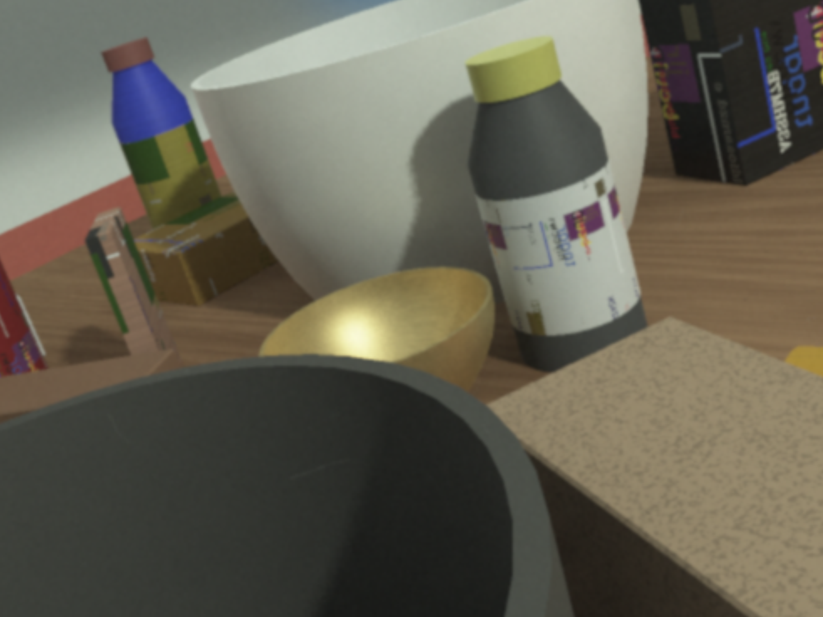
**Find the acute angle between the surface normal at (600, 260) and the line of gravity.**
About 90°.

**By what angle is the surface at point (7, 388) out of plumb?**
About 90°.

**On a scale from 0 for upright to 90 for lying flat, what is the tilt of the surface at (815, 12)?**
About 0°.

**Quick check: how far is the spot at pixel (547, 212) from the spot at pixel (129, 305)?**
About 7 in.

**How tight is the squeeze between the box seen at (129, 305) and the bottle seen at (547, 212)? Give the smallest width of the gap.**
About 6 in.

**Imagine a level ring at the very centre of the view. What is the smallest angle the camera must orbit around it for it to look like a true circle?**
About 69°.

